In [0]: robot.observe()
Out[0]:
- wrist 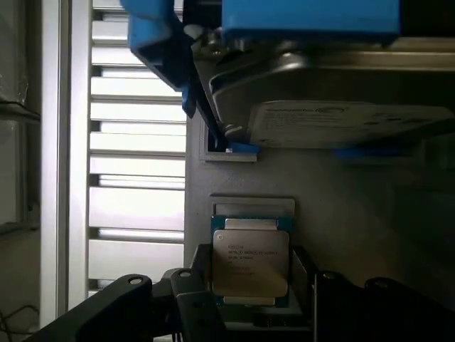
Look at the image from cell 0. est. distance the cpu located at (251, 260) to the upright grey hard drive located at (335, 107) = 93 mm
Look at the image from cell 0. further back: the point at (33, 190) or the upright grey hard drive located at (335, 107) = the point at (33, 190)
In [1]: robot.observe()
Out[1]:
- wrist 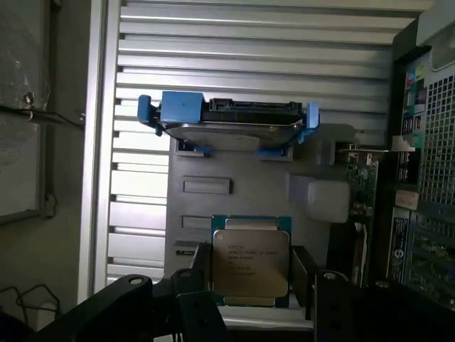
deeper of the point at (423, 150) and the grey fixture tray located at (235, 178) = the grey fixture tray located at (235, 178)
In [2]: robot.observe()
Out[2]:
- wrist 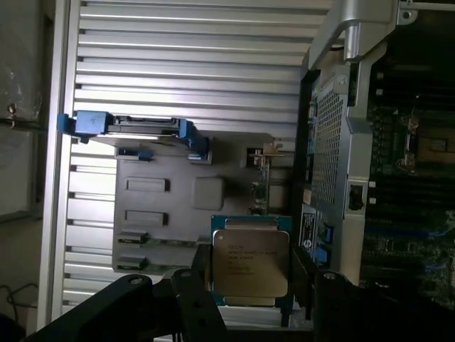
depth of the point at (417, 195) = 360 mm
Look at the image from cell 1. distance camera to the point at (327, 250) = 324 mm
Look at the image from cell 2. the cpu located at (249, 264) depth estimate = 139 mm
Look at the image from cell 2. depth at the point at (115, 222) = 397 mm
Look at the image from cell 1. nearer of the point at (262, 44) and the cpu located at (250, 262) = the cpu located at (250, 262)
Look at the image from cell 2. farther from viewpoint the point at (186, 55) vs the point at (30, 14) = the point at (30, 14)
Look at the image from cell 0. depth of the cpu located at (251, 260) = 144 mm
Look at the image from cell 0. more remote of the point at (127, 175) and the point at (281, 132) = the point at (127, 175)
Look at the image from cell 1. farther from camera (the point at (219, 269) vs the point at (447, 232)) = the point at (447, 232)
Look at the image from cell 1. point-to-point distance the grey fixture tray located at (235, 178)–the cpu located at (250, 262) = 197 mm
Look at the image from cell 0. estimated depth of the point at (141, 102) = 203 mm
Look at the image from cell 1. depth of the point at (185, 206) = 334 mm
